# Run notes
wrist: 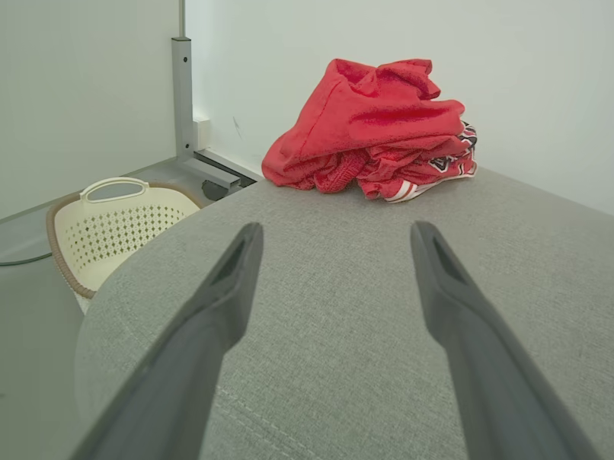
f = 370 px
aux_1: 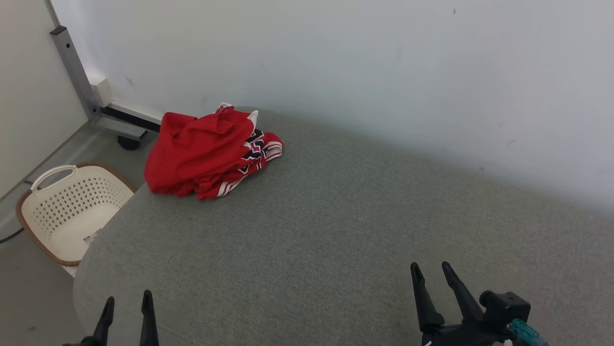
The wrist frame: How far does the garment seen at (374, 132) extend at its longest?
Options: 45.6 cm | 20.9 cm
20.9 cm
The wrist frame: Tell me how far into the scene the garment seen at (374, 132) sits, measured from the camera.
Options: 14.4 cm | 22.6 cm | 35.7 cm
35.7 cm
